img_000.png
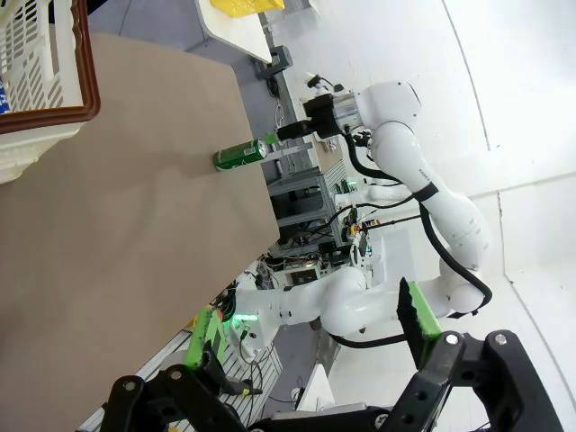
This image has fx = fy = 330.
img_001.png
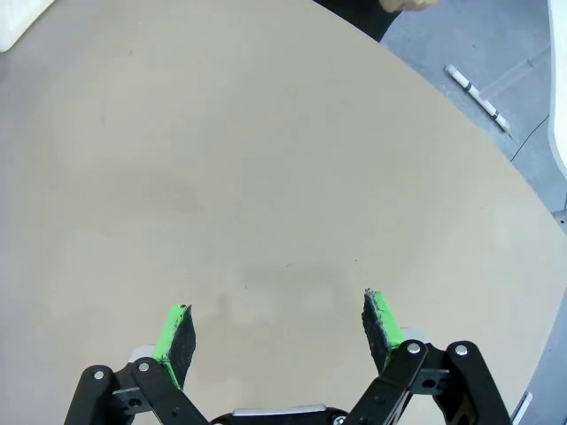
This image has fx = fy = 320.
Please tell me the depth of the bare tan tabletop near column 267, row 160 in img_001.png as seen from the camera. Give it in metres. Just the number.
0.28
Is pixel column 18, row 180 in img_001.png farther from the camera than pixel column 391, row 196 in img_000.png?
no
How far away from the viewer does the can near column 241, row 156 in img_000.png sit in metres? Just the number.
0.76
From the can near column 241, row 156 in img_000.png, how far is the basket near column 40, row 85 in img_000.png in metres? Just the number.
0.53
